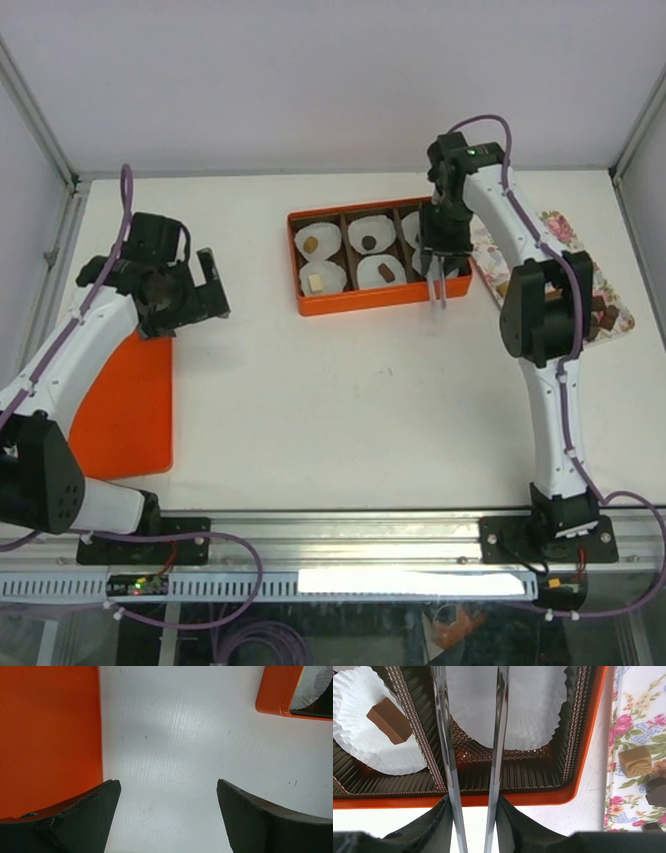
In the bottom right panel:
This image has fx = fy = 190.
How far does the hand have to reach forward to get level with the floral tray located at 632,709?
0.052 m.
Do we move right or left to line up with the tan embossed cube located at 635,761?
Right.
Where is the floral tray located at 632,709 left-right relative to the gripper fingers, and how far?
Roughly 0.122 m to the right for the floral tray located at 632,709.
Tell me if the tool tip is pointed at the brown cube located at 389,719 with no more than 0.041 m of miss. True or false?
False
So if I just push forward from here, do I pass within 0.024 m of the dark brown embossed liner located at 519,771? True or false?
False
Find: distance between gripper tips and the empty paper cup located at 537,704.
About 0.086 m.
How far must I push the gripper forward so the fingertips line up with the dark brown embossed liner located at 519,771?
Approx. 0.030 m.
